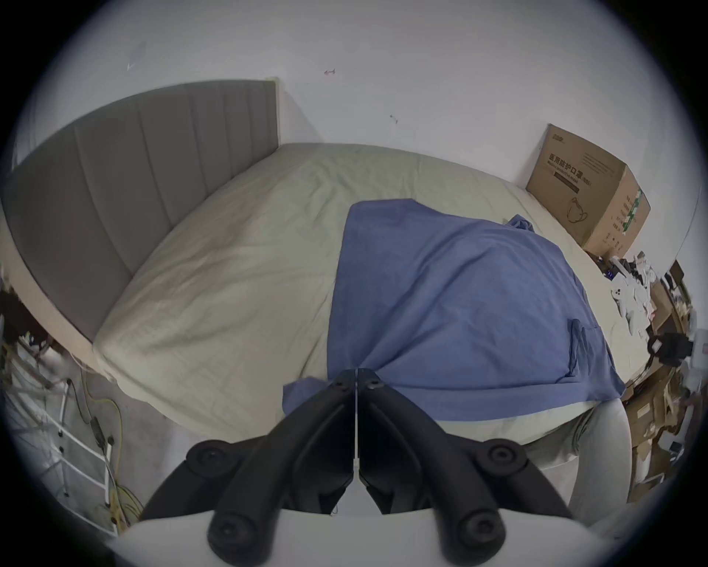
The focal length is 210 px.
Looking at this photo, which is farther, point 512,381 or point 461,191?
point 461,191

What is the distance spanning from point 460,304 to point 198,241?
477mm

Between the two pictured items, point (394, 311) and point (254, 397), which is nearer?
point (254, 397)

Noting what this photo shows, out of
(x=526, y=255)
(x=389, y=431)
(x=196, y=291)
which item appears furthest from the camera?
(x=526, y=255)

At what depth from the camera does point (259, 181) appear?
53.1 cm

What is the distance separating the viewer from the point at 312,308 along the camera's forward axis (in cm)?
26.3

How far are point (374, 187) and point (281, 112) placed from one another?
2.605 feet

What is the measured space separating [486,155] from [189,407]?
144.7 cm

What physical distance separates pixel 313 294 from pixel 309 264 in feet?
0.196

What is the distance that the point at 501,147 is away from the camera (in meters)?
0.819

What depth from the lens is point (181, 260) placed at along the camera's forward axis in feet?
0.977

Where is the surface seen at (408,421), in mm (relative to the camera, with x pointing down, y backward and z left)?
(48, -62, -19)

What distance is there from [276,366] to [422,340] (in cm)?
16.8

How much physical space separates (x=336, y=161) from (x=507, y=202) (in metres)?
0.681

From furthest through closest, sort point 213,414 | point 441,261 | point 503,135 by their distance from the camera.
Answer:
point 503,135
point 441,261
point 213,414

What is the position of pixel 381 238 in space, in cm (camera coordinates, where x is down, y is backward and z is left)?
(-8.2, -36.6, -4.8)

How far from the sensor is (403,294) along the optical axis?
0.935 feet

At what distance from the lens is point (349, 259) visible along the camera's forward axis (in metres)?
0.326

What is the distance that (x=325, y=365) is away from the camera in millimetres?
213

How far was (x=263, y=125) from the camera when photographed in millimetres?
659

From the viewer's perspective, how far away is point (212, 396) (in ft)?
0.559

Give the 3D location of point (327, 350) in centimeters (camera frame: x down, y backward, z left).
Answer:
(7.3, -22.5, 3.0)

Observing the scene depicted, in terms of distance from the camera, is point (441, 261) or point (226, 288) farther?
point (441, 261)
